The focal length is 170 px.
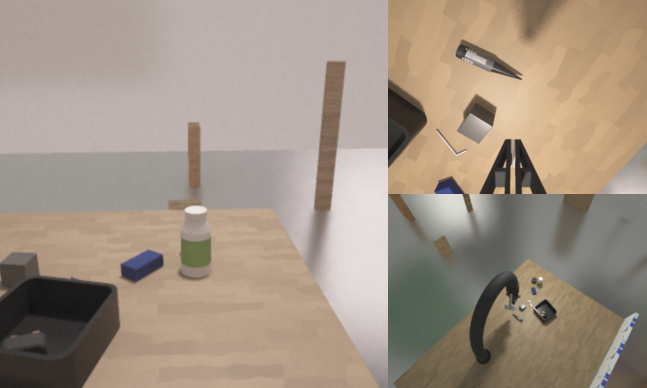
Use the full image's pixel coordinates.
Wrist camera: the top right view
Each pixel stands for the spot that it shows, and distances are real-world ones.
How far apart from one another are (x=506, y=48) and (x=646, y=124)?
0.830 ft

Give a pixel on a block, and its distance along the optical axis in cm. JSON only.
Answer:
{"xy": [477, 123], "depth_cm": 22.6}

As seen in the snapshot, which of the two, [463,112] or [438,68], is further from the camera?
[463,112]

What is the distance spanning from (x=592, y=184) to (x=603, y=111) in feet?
0.507

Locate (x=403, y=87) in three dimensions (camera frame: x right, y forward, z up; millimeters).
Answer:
(-167, 243, 13)

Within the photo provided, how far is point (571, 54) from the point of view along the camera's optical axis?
9.20 inches

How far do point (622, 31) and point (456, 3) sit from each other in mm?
216

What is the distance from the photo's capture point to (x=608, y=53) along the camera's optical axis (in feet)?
0.770

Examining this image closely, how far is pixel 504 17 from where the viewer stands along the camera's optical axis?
215mm

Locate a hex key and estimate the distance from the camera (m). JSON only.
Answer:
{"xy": [449, 145], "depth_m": 0.276}

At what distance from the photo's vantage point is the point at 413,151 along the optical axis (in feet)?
0.923

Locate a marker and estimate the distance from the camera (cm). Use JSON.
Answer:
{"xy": [483, 61], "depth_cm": 21.6}

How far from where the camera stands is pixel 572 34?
0.225 meters

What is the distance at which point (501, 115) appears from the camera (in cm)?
26.3

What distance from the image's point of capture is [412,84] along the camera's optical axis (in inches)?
9.53

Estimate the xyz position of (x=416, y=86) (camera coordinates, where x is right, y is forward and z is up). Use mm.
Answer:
(-147, 243, 16)

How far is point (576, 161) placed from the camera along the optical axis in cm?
29.8

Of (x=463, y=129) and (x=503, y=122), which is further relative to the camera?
(x=503, y=122)

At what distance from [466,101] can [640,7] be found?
264 mm
